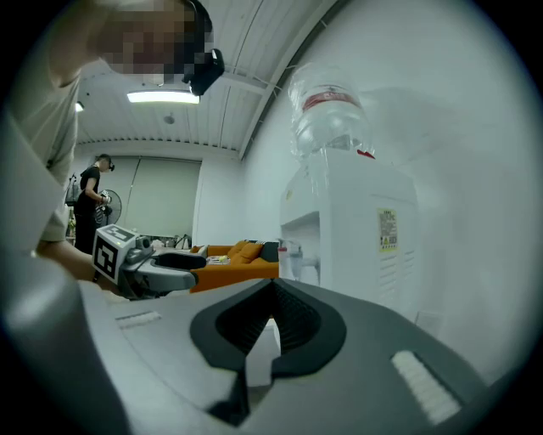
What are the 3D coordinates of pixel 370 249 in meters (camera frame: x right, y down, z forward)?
(0.141, 0.050, 0.160)

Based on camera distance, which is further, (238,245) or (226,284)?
(238,245)

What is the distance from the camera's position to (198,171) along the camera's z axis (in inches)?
114.90

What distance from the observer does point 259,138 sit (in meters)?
2.164

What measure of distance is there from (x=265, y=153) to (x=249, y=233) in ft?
4.266

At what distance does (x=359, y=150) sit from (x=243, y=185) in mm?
2994

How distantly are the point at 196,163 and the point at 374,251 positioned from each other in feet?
12.360

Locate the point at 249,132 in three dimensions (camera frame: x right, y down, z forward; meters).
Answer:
(-0.485, -1.618, 2.235)

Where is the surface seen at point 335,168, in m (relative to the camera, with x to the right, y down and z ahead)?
(0.090, -0.068, 0.173)

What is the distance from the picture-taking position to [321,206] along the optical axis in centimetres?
17.8

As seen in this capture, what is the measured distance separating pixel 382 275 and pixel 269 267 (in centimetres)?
64.8

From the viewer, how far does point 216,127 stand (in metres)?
2.293

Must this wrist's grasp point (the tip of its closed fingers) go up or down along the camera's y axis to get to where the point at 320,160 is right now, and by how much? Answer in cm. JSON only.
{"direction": "up", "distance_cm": 13.9}

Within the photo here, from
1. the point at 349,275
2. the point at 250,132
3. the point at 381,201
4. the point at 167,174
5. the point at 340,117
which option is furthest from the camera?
the point at 167,174

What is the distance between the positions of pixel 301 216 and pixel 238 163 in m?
3.341

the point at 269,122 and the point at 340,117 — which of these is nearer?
the point at 340,117

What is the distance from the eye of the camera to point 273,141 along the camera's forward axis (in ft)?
5.041

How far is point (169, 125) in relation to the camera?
1.955 m

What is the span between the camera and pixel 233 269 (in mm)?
650

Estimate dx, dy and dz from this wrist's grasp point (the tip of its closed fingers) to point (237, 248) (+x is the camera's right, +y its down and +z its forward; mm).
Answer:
(-520, 435, 1715)

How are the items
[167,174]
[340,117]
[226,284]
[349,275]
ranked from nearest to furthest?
[349,275] < [340,117] < [226,284] < [167,174]

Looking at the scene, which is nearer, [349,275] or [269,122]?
[349,275]

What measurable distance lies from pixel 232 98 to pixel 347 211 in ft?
8.468

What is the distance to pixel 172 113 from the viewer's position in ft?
5.573

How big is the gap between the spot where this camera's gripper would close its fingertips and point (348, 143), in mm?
343

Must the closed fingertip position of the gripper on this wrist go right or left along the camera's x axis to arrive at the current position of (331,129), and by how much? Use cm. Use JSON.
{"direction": "right", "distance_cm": 15.4}

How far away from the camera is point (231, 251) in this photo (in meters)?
1.881
